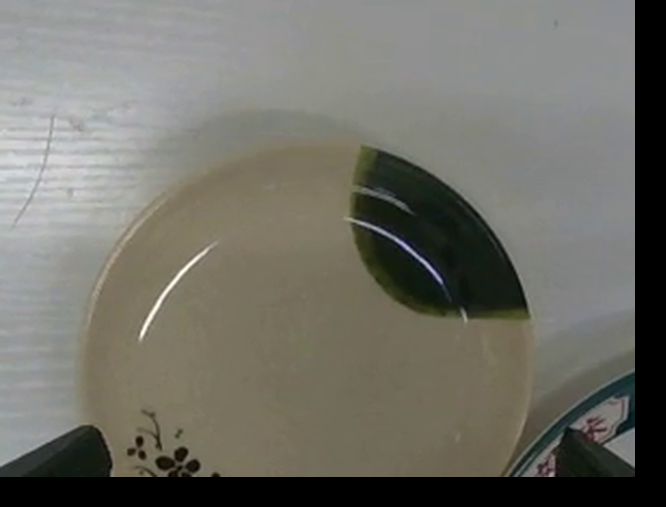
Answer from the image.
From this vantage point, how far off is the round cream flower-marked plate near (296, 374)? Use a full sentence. The round cream flower-marked plate near (296, 374) sits 0.29m from the camera.
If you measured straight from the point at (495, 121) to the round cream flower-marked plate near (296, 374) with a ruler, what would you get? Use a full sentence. In the real scene, the point at (495, 121) and the round cream flower-marked plate near (296, 374) are separated by 0.11m, point to point.
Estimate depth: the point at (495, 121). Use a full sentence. From the lens, the point at (495, 121) is about 0.29m away.
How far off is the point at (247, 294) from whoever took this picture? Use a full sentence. As far as I can tell, the point at (247, 294) is 0.28m from the camera.
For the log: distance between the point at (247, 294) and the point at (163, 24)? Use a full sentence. A straight line from the point at (247, 294) to the point at (163, 24) would be 0.09m long.
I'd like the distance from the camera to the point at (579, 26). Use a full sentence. As far as I can tell, the point at (579, 26) is 0.29m from the camera.
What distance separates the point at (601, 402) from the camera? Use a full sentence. In camera coordinates, the point at (601, 402) has a depth of 0.28m.
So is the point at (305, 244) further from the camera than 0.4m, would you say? no
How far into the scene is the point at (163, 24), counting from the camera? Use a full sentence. The image puts the point at (163, 24) at a depth of 0.28m.
